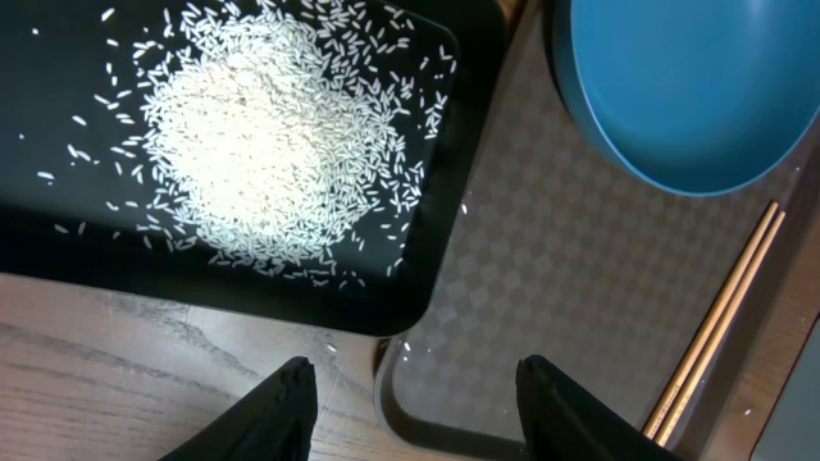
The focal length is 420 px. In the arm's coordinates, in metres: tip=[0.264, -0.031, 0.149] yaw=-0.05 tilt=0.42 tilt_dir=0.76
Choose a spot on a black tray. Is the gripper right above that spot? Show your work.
Black tray: pixel (379, 309)
Spot straight below the gripper: (332, 248)
Error right in the picture ≈ 0.027 m
Error up in the picture ≈ -0.037 m
Picture right, in the arm's axes = (cos(yaw), sin(yaw)) = (cos(-0.05), sin(-0.05)) = (0.999, -0.050)
Picture up, in the arm's axes = (-sin(yaw), cos(yaw)) = (0.050, 0.999)
Move = error right · picture right + error up · picture up = 0.027 · (0.999, -0.050) + (-0.037) · (0.050, 0.999) = (0.025, -0.038) m
Goal = tip + move = (0.264, -0.031) + (0.025, -0.038) = (0.289, -0.069) m
Length of the move = √(0.025² + (-0.038)²) = 0.045 m
Lined up (within 0.02 m)? 0.045 ≥ 0.02, so no
